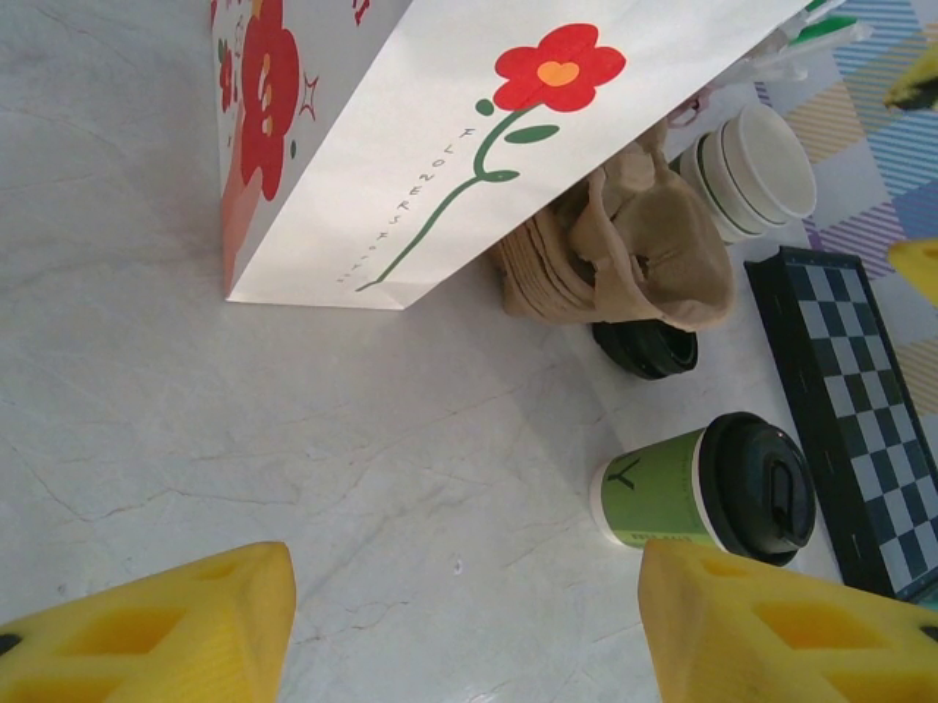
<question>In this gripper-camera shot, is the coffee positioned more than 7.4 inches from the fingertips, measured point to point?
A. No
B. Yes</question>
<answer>B</answer>
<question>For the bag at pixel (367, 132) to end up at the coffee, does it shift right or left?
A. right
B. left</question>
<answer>A</answer>
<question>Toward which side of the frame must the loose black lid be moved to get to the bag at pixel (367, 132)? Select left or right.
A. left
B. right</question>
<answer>A</answer>
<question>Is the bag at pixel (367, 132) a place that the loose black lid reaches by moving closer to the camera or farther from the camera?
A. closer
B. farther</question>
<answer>A</answer>
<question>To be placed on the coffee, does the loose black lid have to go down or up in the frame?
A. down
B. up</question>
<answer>A</answer>
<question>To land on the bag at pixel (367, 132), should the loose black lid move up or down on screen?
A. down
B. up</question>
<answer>B</answer>
